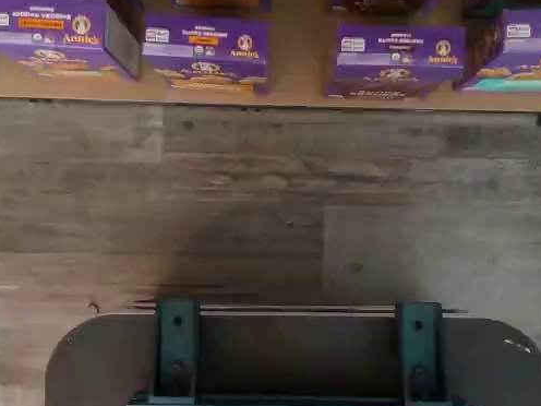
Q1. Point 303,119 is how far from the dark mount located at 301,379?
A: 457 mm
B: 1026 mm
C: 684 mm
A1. A

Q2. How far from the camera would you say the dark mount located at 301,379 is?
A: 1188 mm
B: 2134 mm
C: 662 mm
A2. C

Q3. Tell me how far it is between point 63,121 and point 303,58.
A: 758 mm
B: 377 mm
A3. B

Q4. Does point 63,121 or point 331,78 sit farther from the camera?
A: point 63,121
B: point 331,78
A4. A

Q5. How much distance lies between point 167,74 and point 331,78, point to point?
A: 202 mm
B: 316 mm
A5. A

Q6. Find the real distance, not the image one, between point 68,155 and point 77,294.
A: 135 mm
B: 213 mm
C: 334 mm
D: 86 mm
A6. B

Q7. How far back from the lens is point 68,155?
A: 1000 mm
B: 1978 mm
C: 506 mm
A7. A

